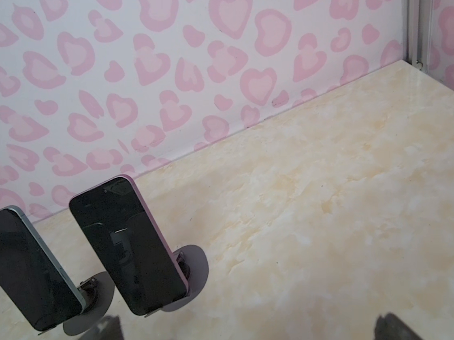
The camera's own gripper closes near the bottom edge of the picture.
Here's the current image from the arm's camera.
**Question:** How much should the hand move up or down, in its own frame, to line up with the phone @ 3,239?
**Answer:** 4.4 inches down.

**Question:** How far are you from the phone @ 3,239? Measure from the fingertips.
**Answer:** Approximately 13.7 inches.

